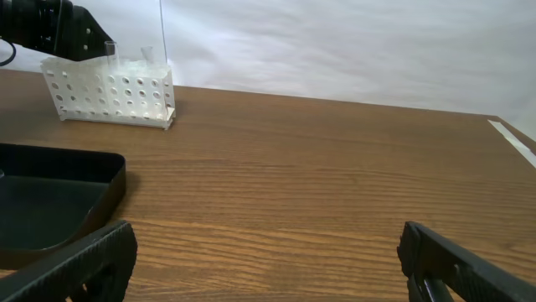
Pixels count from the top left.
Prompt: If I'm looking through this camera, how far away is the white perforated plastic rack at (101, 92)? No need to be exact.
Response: 17 inches

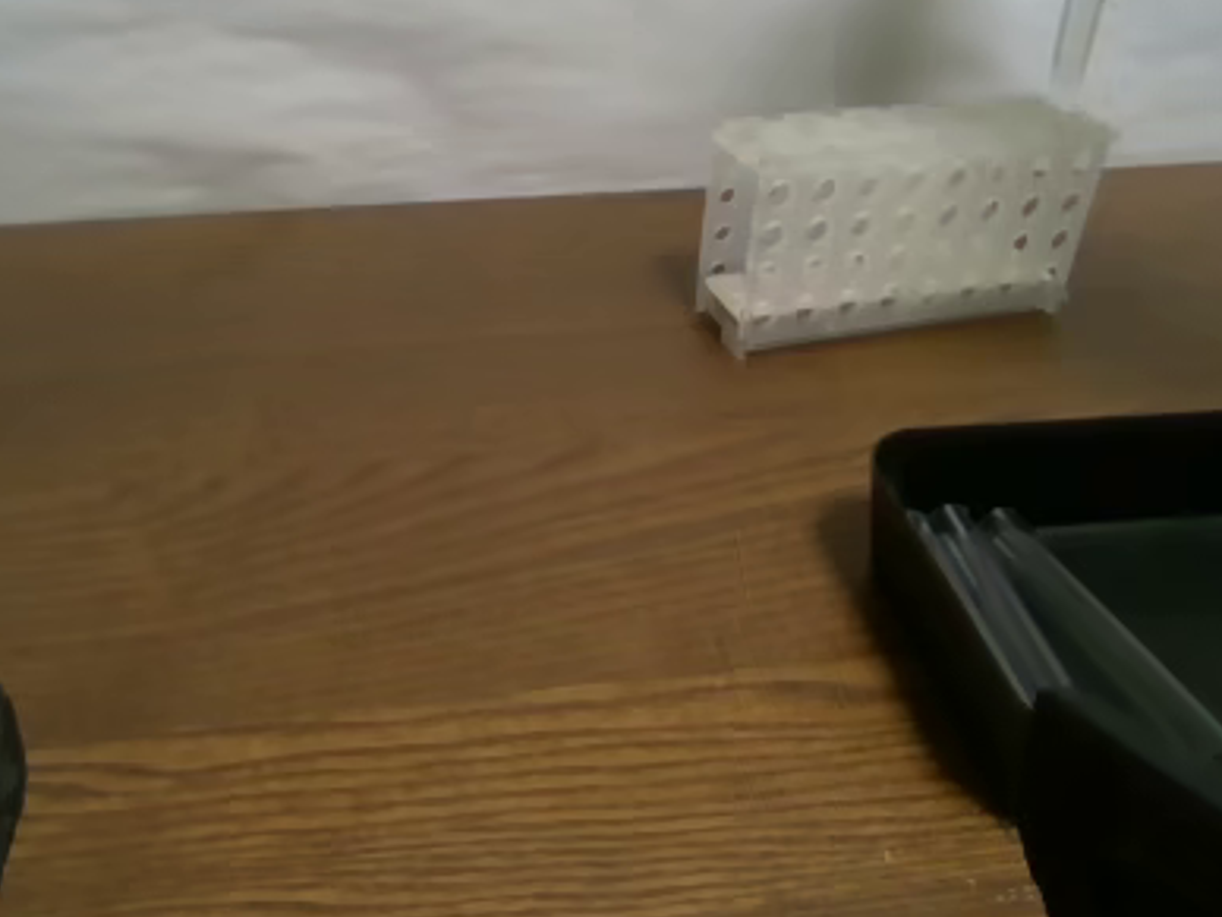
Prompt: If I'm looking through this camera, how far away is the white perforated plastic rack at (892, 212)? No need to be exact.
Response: 18 inches

